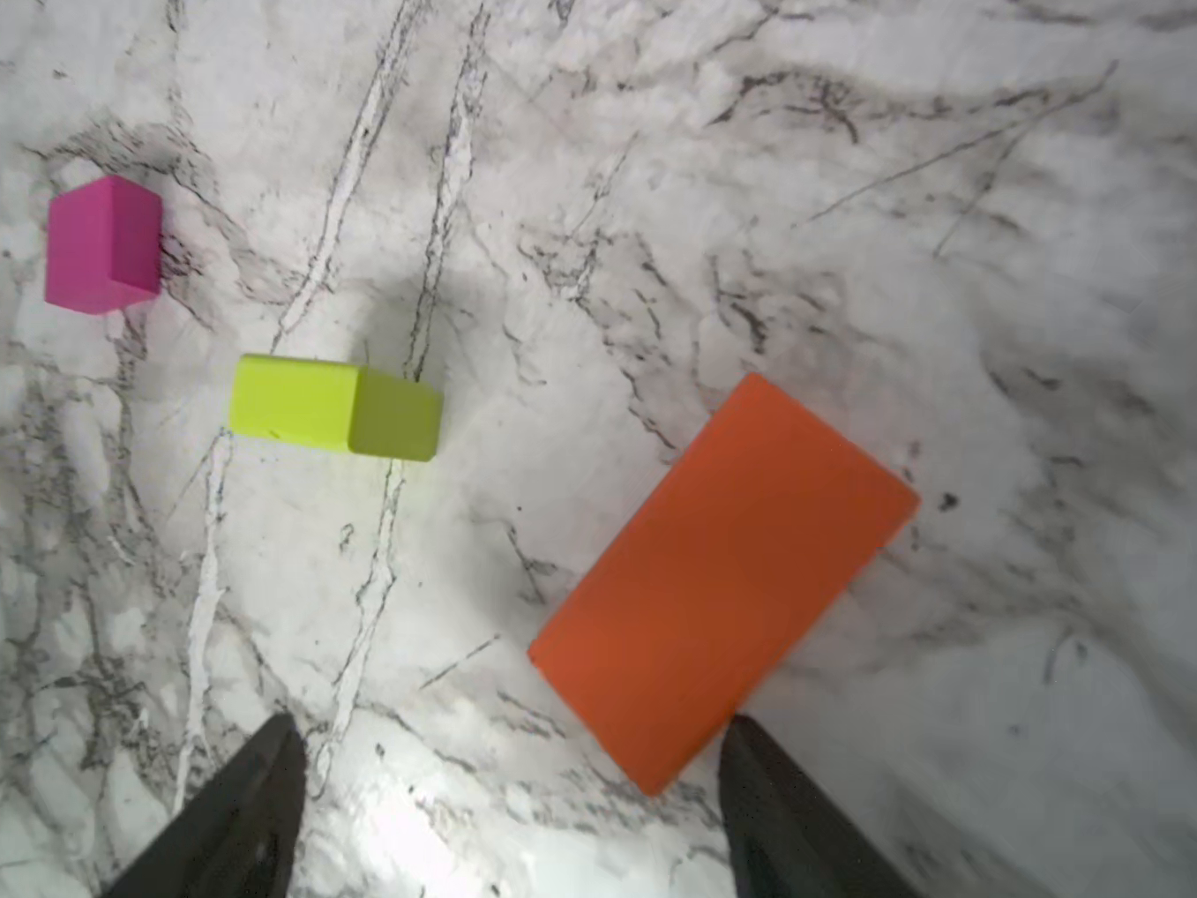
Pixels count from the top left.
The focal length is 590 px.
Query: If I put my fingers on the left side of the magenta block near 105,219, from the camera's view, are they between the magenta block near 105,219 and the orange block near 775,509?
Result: No.
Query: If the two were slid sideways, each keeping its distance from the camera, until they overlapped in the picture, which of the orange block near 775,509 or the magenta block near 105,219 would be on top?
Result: The orange block.
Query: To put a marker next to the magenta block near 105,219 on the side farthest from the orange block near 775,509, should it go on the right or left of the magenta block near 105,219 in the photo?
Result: Left.
